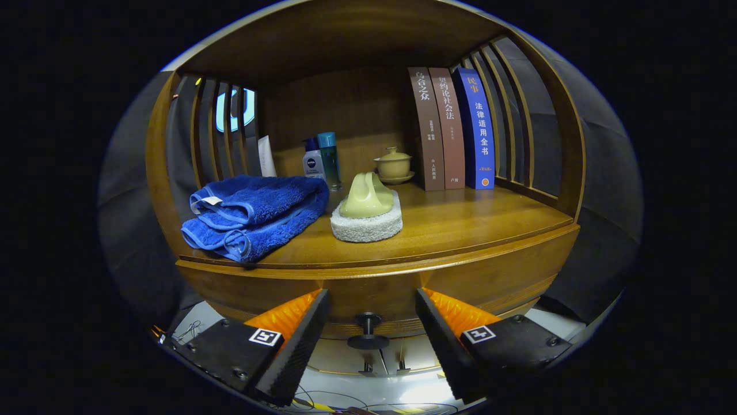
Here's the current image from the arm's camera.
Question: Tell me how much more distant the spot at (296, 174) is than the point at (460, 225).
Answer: About 27.4 cm.

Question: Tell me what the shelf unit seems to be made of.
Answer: It seems to be made of wood.

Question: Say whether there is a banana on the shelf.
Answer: No, there is no banana on the shelf.

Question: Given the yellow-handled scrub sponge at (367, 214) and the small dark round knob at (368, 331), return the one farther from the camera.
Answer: The yellow-handled scrub sponge.

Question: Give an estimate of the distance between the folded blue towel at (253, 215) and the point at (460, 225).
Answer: That's roughly 20.5 cm.

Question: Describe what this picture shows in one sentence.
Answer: A fisheye view shows a two-jawed gripper in front of a wooden shelf holding a folded blue towel, a scrub brush with a pale yellow-green handle, some bottles, a small lidded pot or cup and three thick books.

